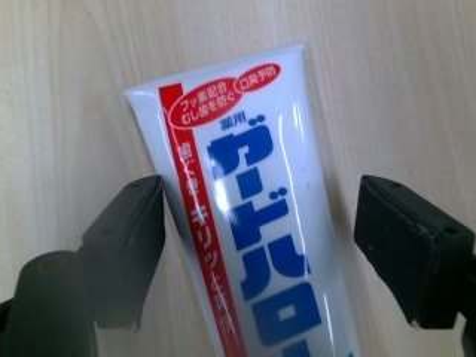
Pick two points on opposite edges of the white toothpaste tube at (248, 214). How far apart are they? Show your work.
Physical size: about 4.3 cm
Edge pixels: (178, 227), (325, 200)
Size in the image = sqrt((325 - 178)^2 + (227 - 200)^2) = 149 px
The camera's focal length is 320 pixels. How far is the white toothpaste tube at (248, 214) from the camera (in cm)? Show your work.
Distance = focal length * physical size / size in the image = 320 * 4.3 / 149 = 9.2 cm
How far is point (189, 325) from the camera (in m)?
0.122
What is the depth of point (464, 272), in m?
0.065
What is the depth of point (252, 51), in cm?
12.1
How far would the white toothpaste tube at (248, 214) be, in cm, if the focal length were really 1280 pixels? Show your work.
Distance = focal length * physical size / size in the image = 1280 * 4.3 / 149 = 36.9 cm
